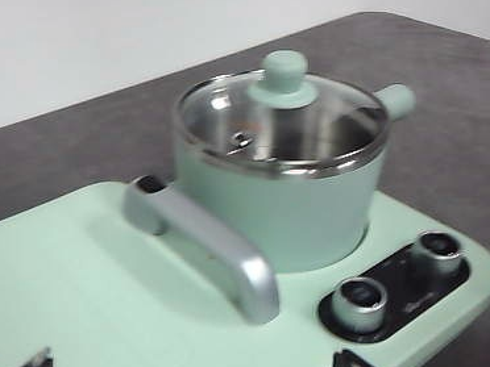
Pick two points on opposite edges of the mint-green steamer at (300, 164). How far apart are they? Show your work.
Physical span ~ 15.2 cm
Endpoints: (174, 117), (373, 191)
Span in pixels = sqrt((373 - 174)**2 + (191 - 117)**2) = 212 px
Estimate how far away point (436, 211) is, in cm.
59.0
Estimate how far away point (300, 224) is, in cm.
40.5
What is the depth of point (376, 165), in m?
0.415
